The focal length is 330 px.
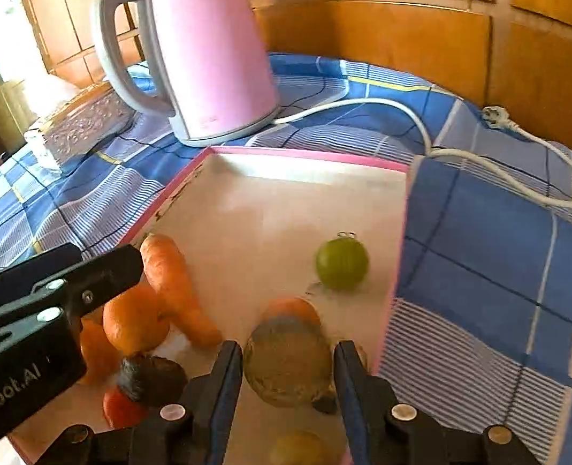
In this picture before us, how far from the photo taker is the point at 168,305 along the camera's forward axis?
0.181 metres

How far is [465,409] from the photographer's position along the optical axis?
13.8 cm

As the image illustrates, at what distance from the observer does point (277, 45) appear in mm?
484

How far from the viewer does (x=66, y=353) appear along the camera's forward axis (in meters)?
0.065

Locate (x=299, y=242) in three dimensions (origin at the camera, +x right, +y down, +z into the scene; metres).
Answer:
(0.010, 0.007, 0.236)

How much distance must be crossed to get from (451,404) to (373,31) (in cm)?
44.1

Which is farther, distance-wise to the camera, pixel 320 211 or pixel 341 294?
pixel 320 211

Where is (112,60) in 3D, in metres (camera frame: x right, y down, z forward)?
(-0.172, -0.176, 0.264)

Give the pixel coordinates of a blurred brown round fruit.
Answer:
[288,364]

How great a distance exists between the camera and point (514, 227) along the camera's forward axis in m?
0.213

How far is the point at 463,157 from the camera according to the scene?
0.823 ft

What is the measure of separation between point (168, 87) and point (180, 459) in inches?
14.10

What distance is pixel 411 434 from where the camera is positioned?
63 millimetres

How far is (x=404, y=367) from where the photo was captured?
0.533 ft

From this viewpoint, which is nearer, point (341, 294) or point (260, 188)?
point (341, 294)

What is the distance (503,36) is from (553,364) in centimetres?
36.3

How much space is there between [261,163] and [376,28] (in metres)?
0.274

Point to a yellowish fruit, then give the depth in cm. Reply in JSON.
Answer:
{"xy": [297, 458], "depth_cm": 11.5}

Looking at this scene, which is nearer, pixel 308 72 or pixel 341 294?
pixel 341 294
